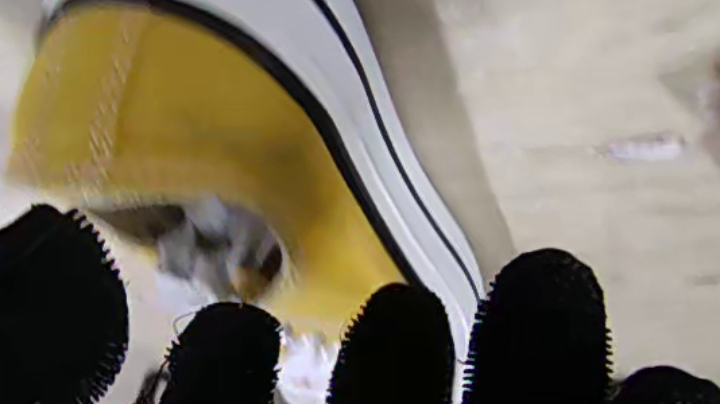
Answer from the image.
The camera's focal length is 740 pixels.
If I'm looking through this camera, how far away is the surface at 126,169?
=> 5.0 in from the camera.
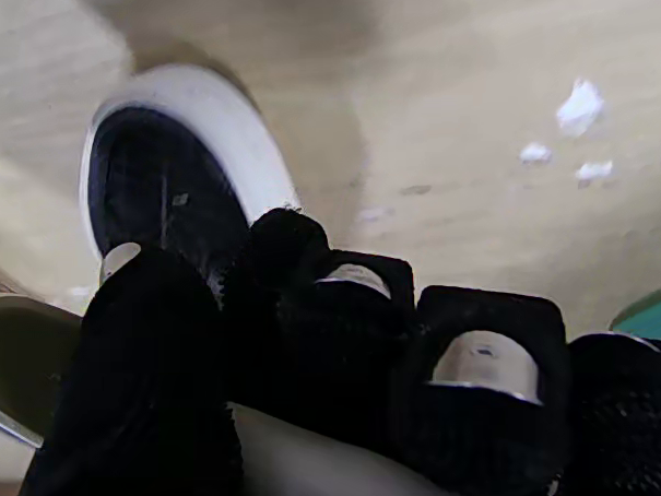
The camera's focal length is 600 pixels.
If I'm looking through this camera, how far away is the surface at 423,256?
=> 11.3 in from the camera.
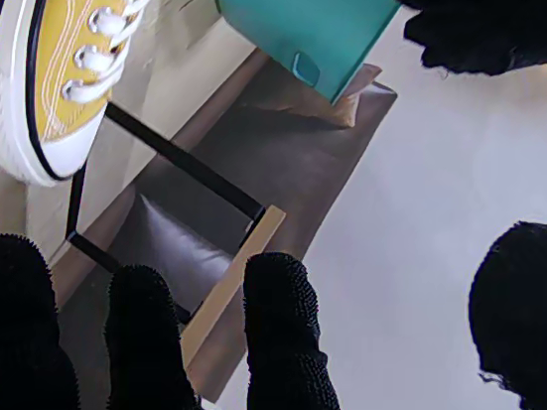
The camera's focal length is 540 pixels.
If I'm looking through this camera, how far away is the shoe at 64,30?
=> 8.7 in from the camera.
